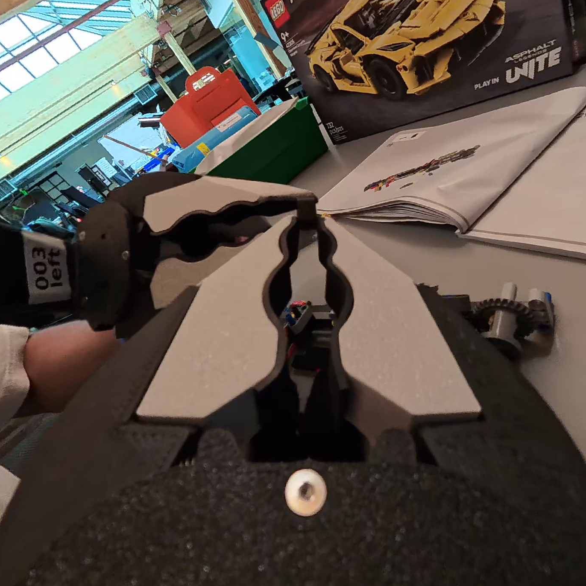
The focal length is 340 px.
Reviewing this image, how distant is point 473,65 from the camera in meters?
0.379

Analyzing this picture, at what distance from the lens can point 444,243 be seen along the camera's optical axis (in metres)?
0.265

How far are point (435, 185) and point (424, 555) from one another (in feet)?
0.926

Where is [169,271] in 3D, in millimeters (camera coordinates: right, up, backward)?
(-64, 13, -185)

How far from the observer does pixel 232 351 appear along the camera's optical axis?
79mm

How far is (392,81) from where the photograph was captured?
46.0 centimetres

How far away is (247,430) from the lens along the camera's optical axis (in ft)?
0.249

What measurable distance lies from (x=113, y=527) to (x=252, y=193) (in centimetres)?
13.5

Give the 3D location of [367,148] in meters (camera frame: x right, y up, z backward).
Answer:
(0.120, 0.234, -0.520)

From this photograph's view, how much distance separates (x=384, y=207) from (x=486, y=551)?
0.301 metres

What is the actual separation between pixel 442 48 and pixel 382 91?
0.107 m

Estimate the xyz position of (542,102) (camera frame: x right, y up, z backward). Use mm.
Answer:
(242, 185, -299)

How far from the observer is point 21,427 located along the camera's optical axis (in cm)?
80.0

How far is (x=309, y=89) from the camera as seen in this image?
567 millimetres

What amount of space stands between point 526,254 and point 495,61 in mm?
301

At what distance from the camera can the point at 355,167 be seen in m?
0.495

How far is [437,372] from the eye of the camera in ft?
0.237

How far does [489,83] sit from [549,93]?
7.7 cm
